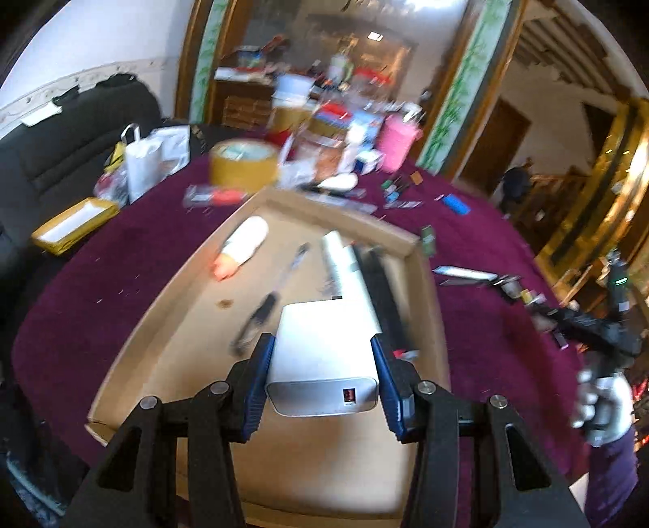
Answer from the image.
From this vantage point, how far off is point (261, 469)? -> 4.5 inches
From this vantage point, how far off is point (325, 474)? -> 4.8 inches
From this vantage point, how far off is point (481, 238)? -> 19.4 inches
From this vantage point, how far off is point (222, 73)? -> 37.5 inches
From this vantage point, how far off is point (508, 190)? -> 97.7 inches
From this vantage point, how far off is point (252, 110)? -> 43.9 inches
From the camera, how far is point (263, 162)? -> 12.4 inches
